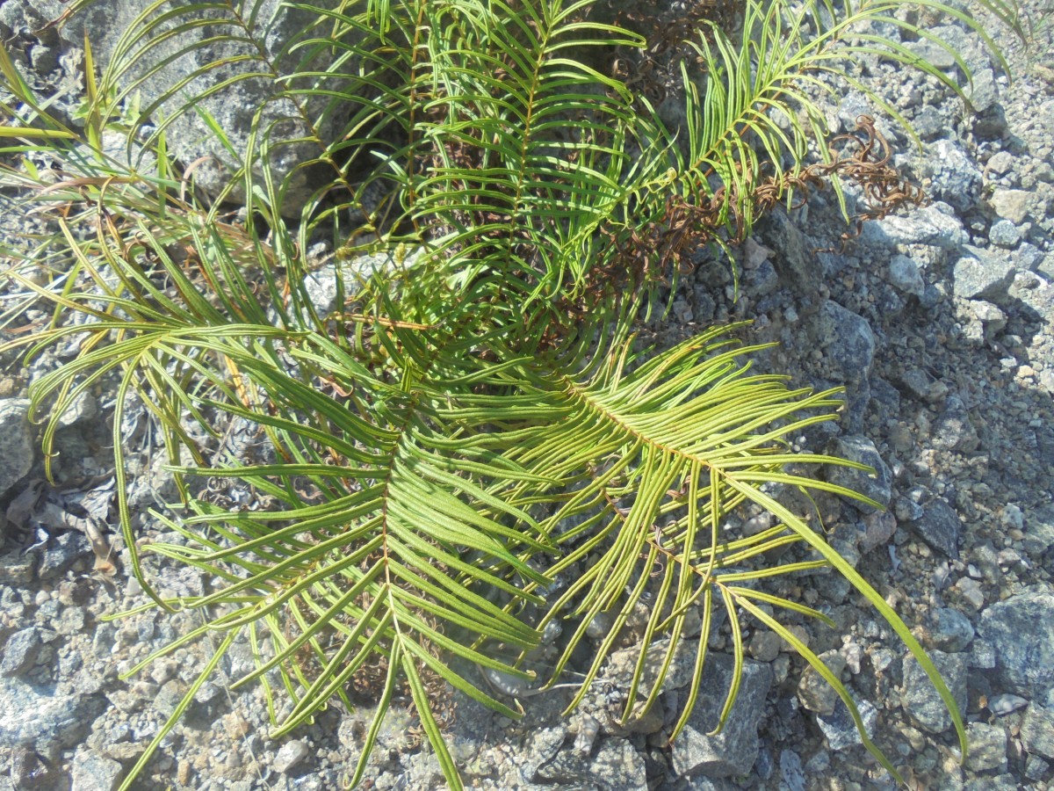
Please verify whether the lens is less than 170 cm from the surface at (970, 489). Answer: yep
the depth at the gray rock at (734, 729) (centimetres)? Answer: 77.9 cm
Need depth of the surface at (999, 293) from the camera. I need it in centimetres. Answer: 101.9 cm
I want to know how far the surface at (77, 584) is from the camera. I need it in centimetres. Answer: 85.8 cm
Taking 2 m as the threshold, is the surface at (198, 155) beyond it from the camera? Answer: nope
